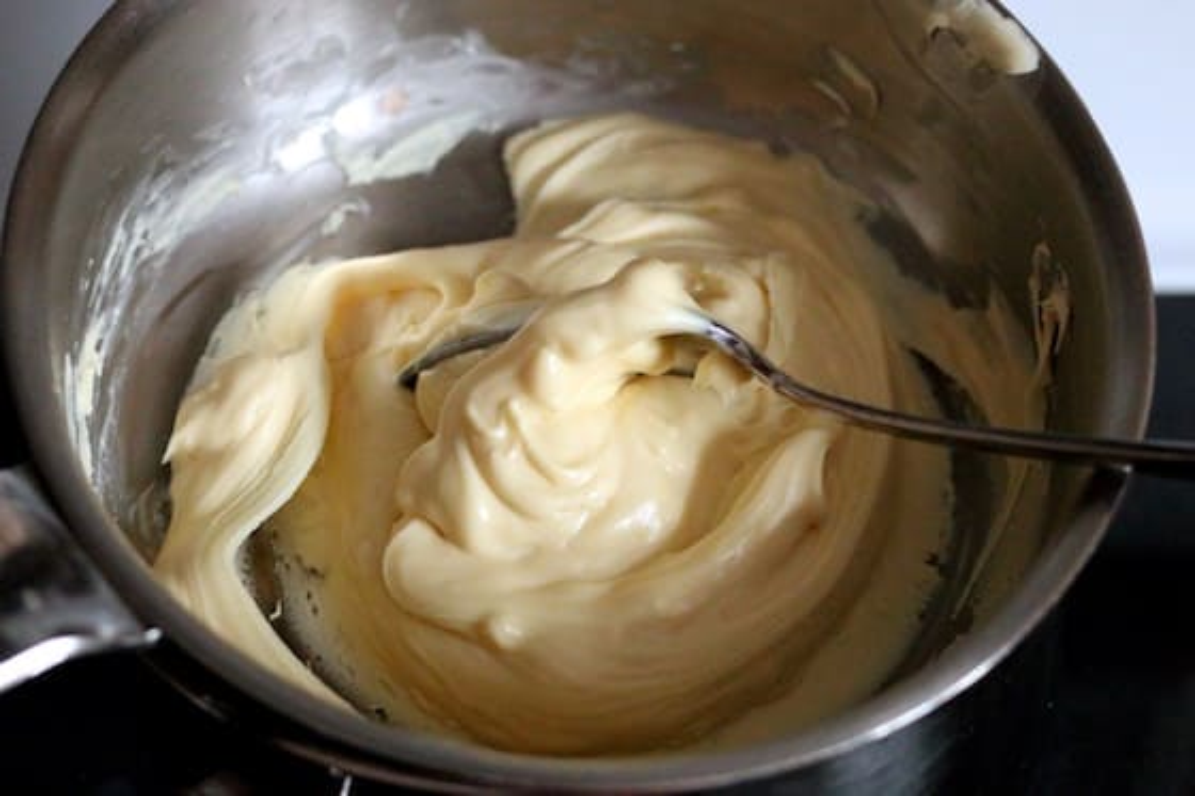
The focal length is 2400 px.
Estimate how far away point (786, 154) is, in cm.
42.1
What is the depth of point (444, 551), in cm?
36.3
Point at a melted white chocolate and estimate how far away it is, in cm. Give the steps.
Position in the image: (592, 455)
Endpoints: (169, 532), (1027, 378)
Apparent size = √((1027 - 169)² + (532 - 378)²) = 872 px
Actual size ≈ 13.5 cm
Distance = focal length · actual size / apparent size = 2400 · 13.5 / 872 = 37.2 cm
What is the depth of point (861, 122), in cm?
41.2
